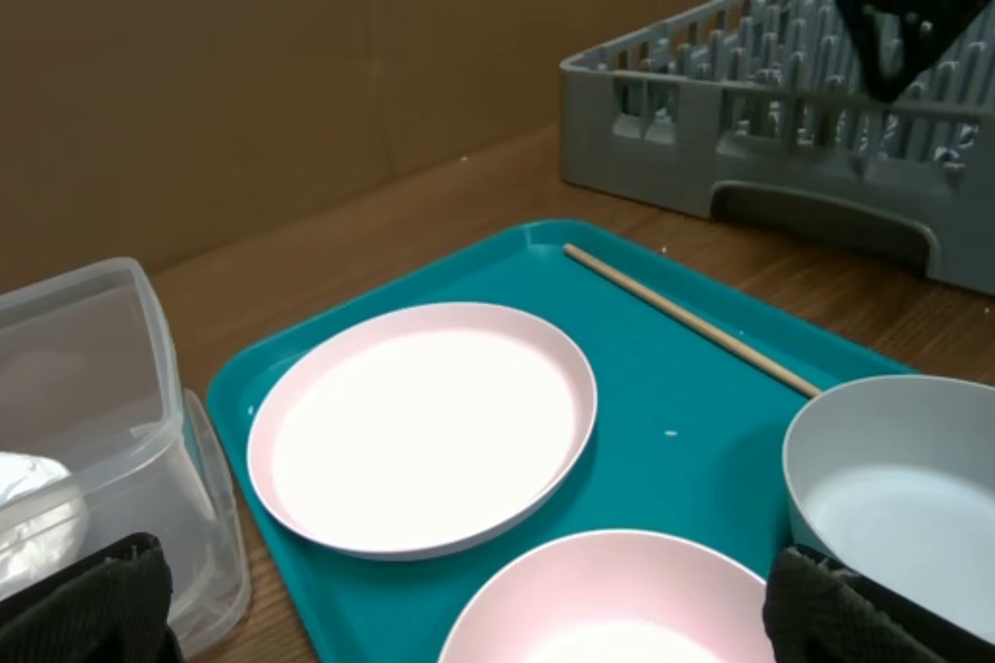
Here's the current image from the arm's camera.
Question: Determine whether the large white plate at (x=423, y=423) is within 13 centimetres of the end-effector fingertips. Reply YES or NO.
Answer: NO.

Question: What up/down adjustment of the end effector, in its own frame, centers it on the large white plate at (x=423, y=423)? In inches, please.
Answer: Down 4.6 inches.

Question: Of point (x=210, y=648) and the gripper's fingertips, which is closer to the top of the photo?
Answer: The gripper's fingertips.

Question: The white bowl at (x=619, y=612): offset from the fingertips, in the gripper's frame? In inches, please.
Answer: Right 2.2 inches, down 4.5 inches and forward 3.6 inches.

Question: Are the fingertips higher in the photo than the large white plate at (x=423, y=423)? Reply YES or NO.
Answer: NO.

